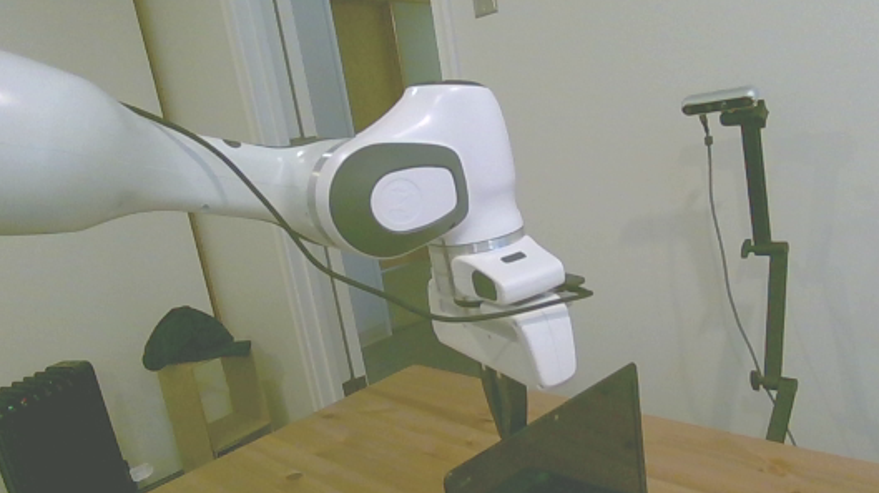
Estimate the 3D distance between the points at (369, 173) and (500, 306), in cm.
14.9
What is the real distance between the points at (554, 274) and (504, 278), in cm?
4.3
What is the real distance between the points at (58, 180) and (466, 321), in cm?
34.0
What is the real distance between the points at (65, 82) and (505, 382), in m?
0.40
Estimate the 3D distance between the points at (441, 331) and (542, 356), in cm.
17.9
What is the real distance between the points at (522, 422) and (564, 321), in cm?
14.7
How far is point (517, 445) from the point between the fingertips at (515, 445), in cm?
1.0
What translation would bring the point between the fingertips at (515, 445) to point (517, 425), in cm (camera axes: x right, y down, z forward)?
0.2, -2.4, -1.8
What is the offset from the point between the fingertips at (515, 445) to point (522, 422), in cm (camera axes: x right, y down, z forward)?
0.6, -2.6, -1.6
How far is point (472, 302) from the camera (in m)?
0.58
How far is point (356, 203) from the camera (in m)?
0.47
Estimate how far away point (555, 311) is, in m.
0.53
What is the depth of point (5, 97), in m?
0.35
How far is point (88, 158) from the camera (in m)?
0.38
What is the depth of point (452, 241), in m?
0.55
